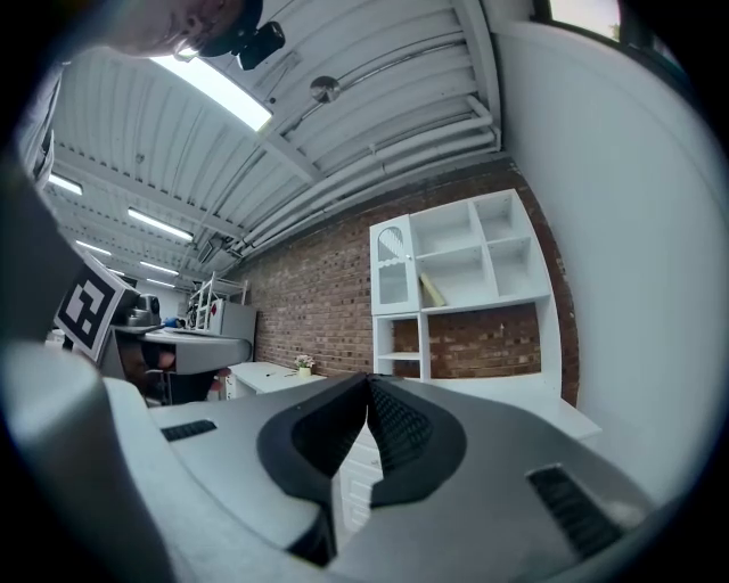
Give a pixel on the book, and its distance along the optical axis in metres.
<433, 292>, 0.9 meters

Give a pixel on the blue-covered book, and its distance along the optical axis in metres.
I can't find the blue-covered book in this picture.

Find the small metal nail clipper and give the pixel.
I don't see the small metal nail clipper anywhere in the frame.

